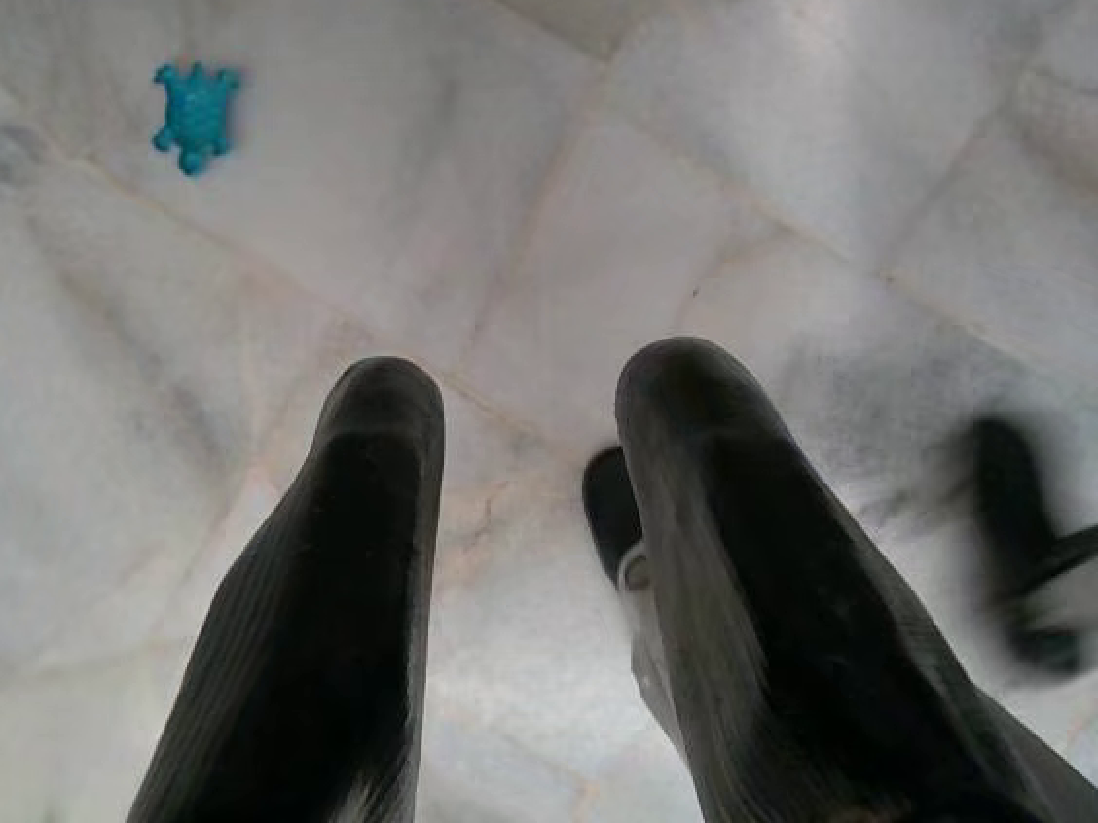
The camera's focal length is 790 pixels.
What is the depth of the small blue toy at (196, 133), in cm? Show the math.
Physical size ≈ 9.1 cm
Edge pixels: (196, 63), (196, 174)
Apparent size = 174 - 63 = 111 px
Distance from the camera = focal length · physical size / apparent size = 790 · 9.1 / 111 = 64.8 cm
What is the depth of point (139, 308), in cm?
66.6
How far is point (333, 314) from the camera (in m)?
0.653
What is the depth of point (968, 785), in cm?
10.6
